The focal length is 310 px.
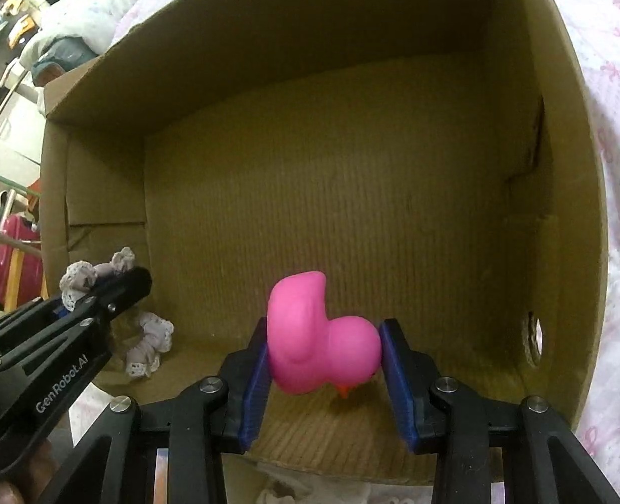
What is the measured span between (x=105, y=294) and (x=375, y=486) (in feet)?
0.60

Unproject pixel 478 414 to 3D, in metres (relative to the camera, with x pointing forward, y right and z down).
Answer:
(0.059, 0.040, 0.040)

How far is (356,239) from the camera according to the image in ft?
0.56

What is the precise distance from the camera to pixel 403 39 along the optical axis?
12.8 cm

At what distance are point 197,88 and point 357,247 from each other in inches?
5.65

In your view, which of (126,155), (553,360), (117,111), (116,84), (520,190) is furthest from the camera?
(126,155)

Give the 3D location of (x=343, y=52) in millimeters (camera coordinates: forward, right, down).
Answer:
(144, 17, -110)

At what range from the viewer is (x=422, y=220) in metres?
0.16

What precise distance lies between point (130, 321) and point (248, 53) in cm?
17.1

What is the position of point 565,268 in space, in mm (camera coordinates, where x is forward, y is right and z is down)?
(69, 77, 5)

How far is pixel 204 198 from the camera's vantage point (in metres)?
0.21

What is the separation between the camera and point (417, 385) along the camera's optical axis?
76 mm

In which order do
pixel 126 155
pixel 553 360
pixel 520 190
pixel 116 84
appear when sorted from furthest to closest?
pixel 126 155 → pixel 116 84 → pixel 520 190 → pixel 553 360

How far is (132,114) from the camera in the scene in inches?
7.24

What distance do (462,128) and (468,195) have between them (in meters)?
0.04

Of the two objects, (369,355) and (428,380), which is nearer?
(428,380)

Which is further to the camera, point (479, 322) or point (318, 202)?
point (318, 202)

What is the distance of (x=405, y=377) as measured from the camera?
0.08m

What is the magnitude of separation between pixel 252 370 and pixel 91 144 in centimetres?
22.0

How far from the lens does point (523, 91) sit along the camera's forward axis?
0.08 meters

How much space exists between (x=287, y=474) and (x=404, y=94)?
22.7cm

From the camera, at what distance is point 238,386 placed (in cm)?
7.8
